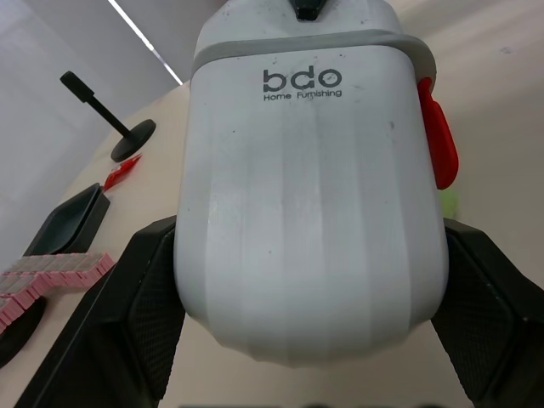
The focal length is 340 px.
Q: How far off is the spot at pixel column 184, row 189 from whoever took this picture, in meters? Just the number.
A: 0.077
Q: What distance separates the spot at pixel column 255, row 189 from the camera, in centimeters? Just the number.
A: 7.1
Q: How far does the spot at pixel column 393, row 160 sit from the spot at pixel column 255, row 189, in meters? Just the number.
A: 0.030
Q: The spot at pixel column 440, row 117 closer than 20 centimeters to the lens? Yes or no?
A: yes
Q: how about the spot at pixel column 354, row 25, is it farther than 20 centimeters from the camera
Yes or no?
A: no
